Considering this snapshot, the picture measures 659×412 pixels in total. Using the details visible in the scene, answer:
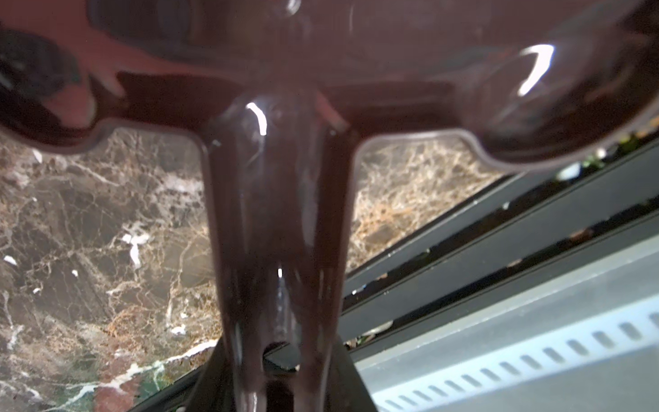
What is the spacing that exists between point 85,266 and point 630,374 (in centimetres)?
29.0

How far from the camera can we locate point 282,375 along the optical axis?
0.079 meters

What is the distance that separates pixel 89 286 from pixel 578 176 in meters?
0.232

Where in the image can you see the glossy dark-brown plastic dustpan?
[323,32]

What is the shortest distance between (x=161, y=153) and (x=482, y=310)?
16.1 cm

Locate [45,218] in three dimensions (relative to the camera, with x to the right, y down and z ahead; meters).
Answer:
(-0.136, 0.006, 0.126)

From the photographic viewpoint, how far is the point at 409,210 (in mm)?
128

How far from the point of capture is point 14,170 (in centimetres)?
11.0

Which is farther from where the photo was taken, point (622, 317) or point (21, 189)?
point (622, 317)

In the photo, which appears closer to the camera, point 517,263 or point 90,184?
point 90,184

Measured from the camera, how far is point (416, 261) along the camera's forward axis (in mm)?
147

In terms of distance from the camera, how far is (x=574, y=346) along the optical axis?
0.587ft

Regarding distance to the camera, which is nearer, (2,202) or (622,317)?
(2,202)

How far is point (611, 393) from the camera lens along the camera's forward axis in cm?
20.7

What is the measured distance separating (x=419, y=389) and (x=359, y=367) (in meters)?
0.043

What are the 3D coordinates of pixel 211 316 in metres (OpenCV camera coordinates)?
(-0.070, 0.060, 0.174)

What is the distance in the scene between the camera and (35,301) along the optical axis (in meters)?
0.168

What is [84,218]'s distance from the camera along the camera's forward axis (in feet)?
0.415
